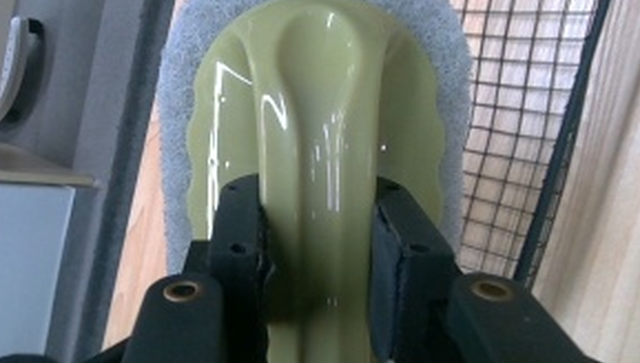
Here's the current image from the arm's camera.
The depth of the scrubber at pixel (324, 89) is 9.1 cm.
The z-distance from the camera to the spot at pixel (477, 76) is 28.6 cm.
The camera is separated from the spot at pixel (386, 118) by 10.8 cm.
Of the spot at pixel (395, 304) and the spot at pixel (142, 65), nearest the camera position is the spot at pixel (395, 304).
